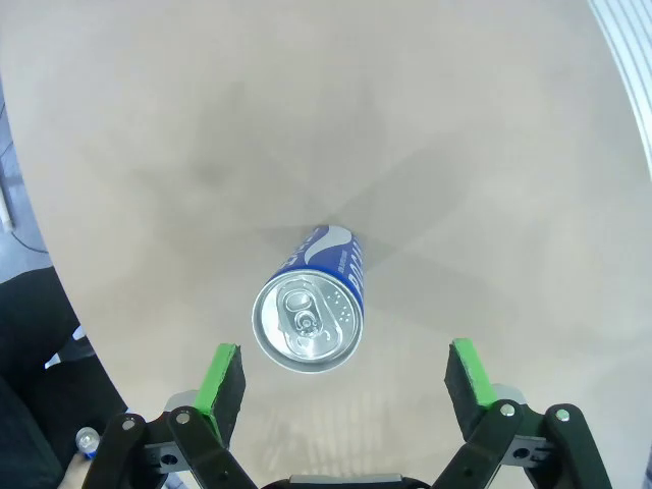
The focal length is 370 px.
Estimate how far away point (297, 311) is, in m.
0.170
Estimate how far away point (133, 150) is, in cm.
28.6
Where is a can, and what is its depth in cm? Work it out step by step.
Pixel: (309, 310)
Edge pixels: (256, 299), (362, 299)
Size in pixels = 362 - 256 = 106 px
Physical size: about 4.9 cm
Depth = focal length * physical size / size in pixels = 370 * 4.9 / 106 = 17.1 cm
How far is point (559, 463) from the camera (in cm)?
7.3
